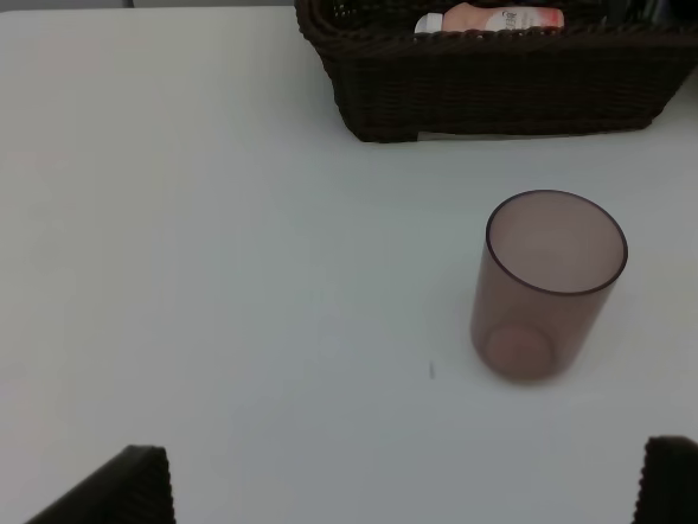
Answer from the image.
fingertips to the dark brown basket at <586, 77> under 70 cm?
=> Yes.
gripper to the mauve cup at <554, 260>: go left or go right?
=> Right.
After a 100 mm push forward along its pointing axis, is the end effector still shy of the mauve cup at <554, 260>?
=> Yes.
